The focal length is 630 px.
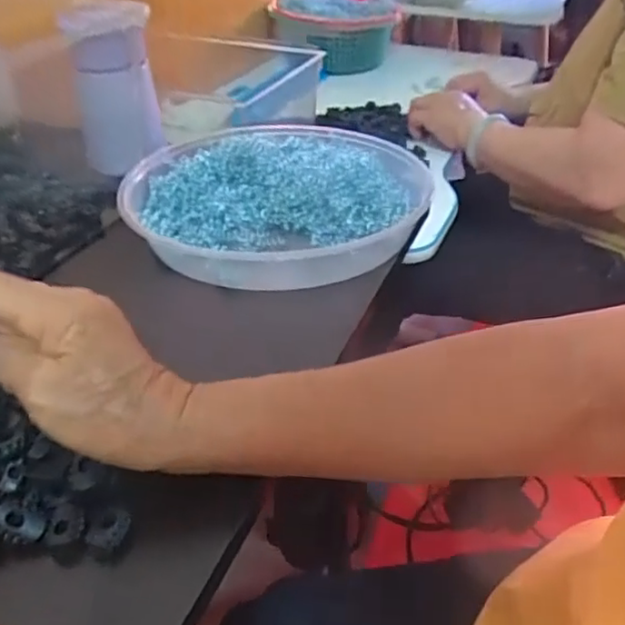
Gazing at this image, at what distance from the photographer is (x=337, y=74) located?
1.172 m

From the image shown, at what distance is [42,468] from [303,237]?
0.882 ft

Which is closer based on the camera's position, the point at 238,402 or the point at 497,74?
the point at 238,402

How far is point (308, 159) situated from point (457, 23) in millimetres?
975

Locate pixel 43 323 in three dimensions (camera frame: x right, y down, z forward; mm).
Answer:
(-118, 6, 282)

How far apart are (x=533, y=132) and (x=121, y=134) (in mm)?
453

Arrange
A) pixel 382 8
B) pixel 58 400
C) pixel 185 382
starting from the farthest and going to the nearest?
pixel 382 8
pixel 185 382
pixel 58 400

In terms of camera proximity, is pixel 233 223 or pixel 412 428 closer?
pixel 412 428

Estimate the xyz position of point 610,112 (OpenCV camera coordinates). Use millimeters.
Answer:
(293, -195, 634)

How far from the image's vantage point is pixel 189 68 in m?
1.172

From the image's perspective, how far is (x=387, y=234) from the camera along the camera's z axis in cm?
44.0

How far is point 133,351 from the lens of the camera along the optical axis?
0.962 feet

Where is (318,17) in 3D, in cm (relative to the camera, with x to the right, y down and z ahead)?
(1.1, -50.6, 114.8)

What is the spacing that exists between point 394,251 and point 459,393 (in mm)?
185

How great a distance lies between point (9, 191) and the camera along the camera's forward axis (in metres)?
0.531

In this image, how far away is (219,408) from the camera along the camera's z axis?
0.288 metres

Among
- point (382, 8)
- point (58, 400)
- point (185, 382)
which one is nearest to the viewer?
point (58, 400)

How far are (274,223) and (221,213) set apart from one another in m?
0.043

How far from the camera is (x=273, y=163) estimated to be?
54.5cm

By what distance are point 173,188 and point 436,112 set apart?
50.5 centimetres

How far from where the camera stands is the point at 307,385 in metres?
0.295

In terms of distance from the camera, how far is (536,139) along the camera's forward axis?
71.8 centimetres

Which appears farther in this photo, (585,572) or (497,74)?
(497,74)
